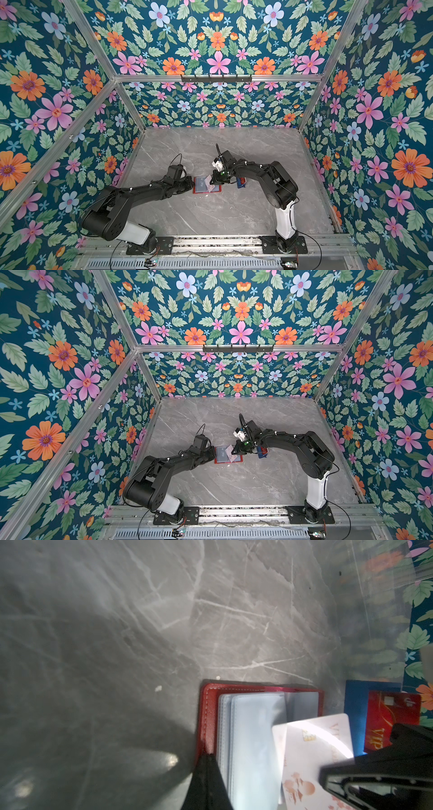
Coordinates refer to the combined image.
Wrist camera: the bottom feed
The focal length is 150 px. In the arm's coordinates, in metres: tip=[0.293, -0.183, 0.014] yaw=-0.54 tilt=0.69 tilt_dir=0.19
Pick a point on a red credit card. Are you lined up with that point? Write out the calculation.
Red credit card: at (385, 718)
Going straight down, the gripper lands at: (204, 759)
Error right in the image ≈ 0.267 m
Error up in the image ≈ -0.006 m (measured parallel to the ground, though from here the point appears above the landing spot)
Image right, in the arm's axes = (cos(yaw), sin(yaw)) = (cos(-0.54), sin(-0.54)) = (0.858, -0.514)
Image up, in the arm's axes = (-sin(yaw), cos(yaw)) = (0.514, 0.858)
Move = error right · image right + error up · image up = 0.267 · (0.858, -0.514) + (-0.006) · (0.514, 0.858) = (0.226, -0.142) m
New position = tip + move = (0.293, -0.183) + (0.226, -0.142) = (0.519, -0.325) m
Distance to move = √(0.226² + (-0.142)²) = 0.267 m
Lined up (within 0.02 m)? 0.267 ≥ 0.02, so no
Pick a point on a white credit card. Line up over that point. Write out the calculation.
White credit card: at (313, 751)
Going straight down, the gripper lands at: (204, 759)
Error right in the image ≈ 0.094 m
Error up in the image ≈ -0.010 m (measured parallel to the ground, though from here the point appears above the landing spot)
Image right, in the arm's axes = (cos(yaw), sin(yaw)) = (cos(-0.54), sin(-0.54)) = (0.858, -0.514)
Image up, in the arm's axes = (-sin(yaw), cos(yaw)) = (0.514, 0.858)
Move = error right · image right + error up · image up = 0.094 · (0.858, -0.514) + (-0.010) · (0.514, 0.858) = (0.076, -0.057) m
New position = tip + move = (0.293, -0.183) + (0.076, -0.057) = (0.369, -0.240) m
Distance to move = √(0.076² + (-0.057)²) = 0.095 m
Lined up before the move (within 0.02 m)? 0.095 ≥ 0.02, so no
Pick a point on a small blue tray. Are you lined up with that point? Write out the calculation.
Small blue tray: at (355, 708)
Going straight down, the gripper lands at: (204, 759)
Error right in the image ≈ 0.247 m
Error up in the image ≈ 0.005 m
Image right, in the arm's axes = (cos(yaw), sin(yaw)) = (cos(-0.54), sin(-0.54)) = (0.858, -0.514)
Image up, in the arm's axes = (-sin(yaw), cos(yaw)) = (0.514, 0.858)
Move = error right · image right + error up · image up = 0.247 · (0.858, -0.514) + 0.005 · (0.514, 0.858) = (0.214, -0.123) m
New position = tip + move = (0.293, -0.183) + (0.214, -0.123) = (0.507, -0.306) m
Distance to move = √(0.214² + (-0.123)²) = 0.247 m
Lined up (within 0.02 m)? 0.247 ≥ 0.02, so no
